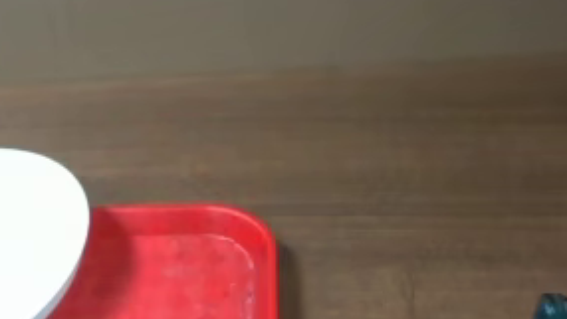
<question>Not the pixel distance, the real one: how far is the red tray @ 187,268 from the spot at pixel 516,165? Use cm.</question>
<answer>I get 23.7 cm.</answer>
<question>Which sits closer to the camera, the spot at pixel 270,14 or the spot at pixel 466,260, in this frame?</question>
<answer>It looks like the spot at pixel 466,260 is nearer.</answer>
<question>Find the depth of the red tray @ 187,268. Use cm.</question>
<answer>Maybe 38.6 cm.</answer>
